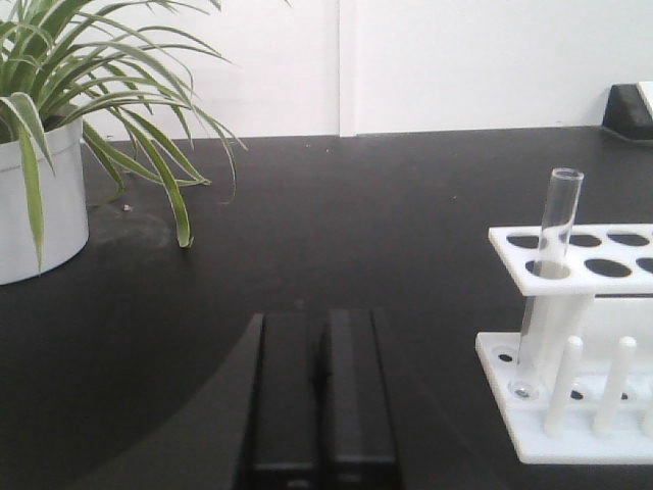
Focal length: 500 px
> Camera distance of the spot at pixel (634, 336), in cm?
31.1 cm.
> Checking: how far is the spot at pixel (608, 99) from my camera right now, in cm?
84.7 cm.
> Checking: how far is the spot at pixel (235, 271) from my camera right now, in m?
0.474 m.
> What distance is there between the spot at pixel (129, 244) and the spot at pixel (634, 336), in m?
0.446 m.
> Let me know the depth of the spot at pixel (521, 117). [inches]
33.9 in.
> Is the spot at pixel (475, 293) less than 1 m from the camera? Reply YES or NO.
YES.
